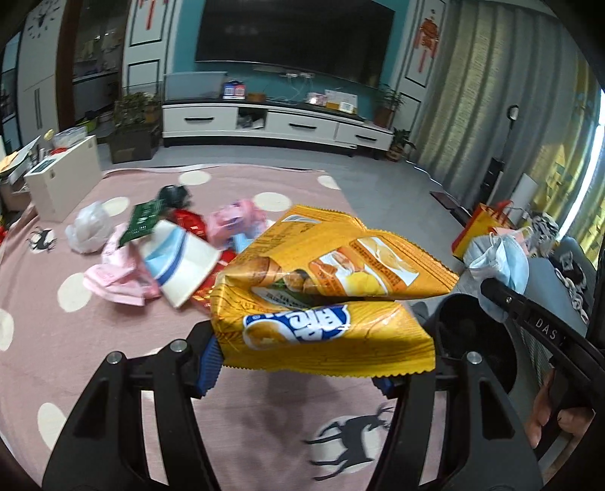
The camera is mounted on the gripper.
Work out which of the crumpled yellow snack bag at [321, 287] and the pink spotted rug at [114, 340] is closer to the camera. crumpled yellow snack bag
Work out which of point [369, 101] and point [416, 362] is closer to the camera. point [416, 362]
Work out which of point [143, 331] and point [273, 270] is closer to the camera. point [273, 270]
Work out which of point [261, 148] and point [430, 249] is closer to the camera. point [430, 249]
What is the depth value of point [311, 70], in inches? 62.1
